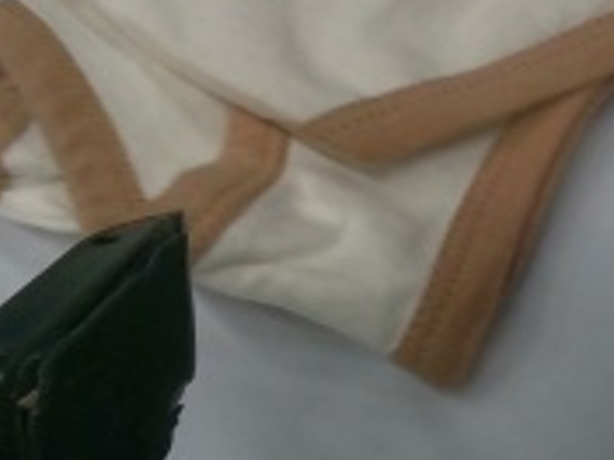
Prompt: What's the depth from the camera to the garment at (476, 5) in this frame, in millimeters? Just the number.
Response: 142

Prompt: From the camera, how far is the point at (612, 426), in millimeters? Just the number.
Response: 112

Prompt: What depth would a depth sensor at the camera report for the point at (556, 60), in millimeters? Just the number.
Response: 132

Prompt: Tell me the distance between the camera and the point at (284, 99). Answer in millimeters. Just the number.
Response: 139

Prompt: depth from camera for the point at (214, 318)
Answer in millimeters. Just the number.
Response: 140

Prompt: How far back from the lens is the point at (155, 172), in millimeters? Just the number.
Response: 147

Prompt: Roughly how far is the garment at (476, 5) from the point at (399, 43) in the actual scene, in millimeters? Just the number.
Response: 17

